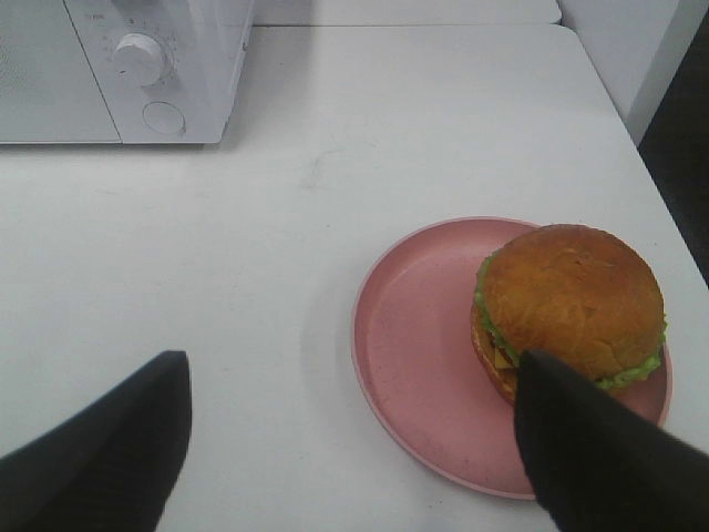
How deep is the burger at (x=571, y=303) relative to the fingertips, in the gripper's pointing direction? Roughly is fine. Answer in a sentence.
The remaining forward travel before the fingers are even with the burger at (x=571, y=303) is 16 centimeters.

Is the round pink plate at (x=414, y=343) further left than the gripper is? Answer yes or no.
no

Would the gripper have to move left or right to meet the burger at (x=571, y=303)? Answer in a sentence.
With respect to the fingers, the burger at (x=571, y=303) is located on the right.

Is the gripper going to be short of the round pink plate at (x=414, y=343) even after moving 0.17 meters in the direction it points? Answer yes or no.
yes

